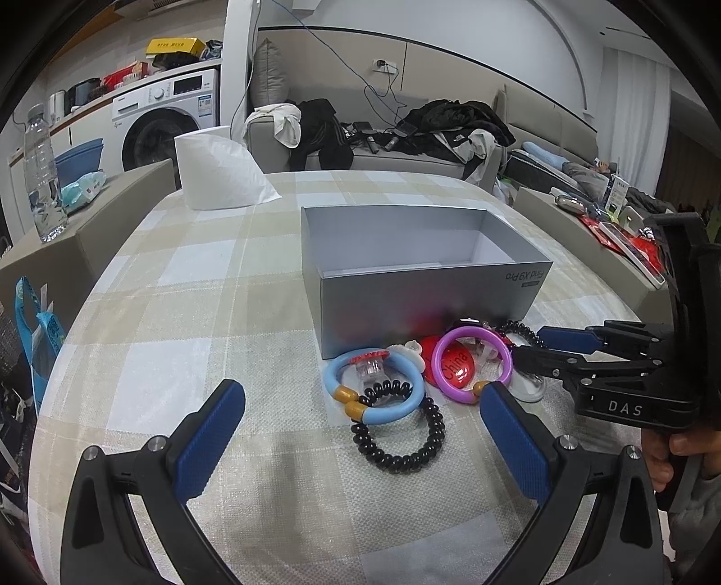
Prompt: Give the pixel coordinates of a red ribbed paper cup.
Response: not visible

Prompt: depth from camera for the point at (498,123)
Response: around 122.7 cm

Prompt: Is the cluttered sofa located at (406,135) less than 200 cm out from the lens? Reply YES or NO.
Response: YES

Prompt: Give a pixel on a white tissue pack, and its distance along the optical axis in cm.
Response: (221,180), 32.7 cm

Prompt: camera to the empty grey box located at (428,297) distance pls
Response: around 16.3 cm

Prompt: Distance of the point at (378,229) from the lens?
Response: around 23.1 cm

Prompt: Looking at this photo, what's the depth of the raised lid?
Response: raised lid not found

